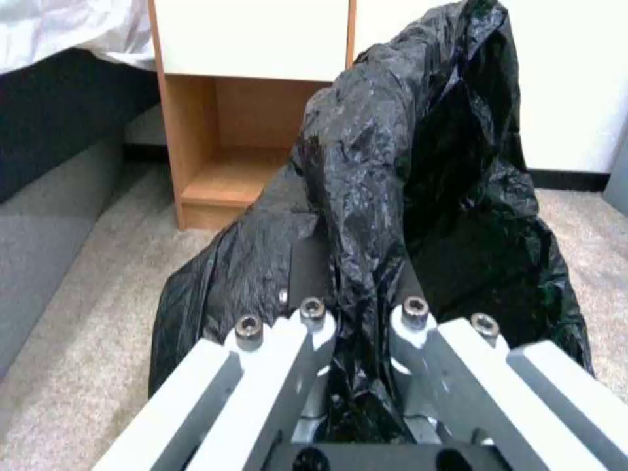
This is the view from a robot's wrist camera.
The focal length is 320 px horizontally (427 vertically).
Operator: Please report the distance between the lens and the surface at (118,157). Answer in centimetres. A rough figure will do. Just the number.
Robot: 92
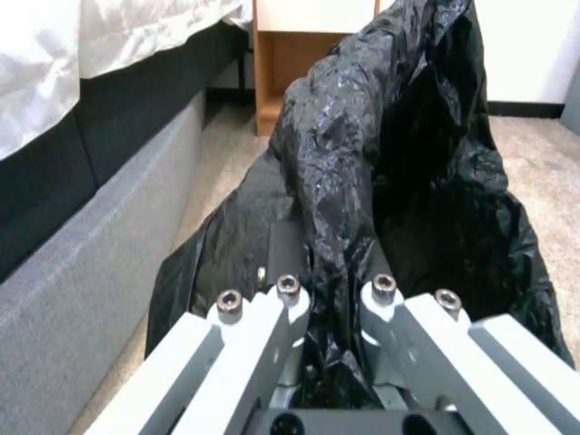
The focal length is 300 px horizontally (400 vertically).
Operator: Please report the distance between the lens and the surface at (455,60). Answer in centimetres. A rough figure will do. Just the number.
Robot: 16
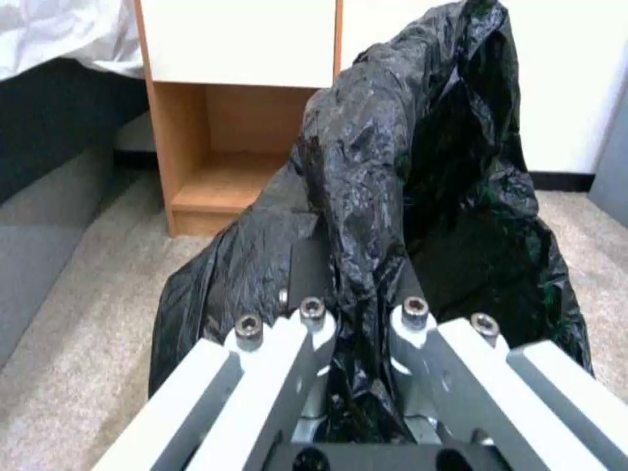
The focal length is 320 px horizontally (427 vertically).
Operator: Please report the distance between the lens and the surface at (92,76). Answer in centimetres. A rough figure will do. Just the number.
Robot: 59
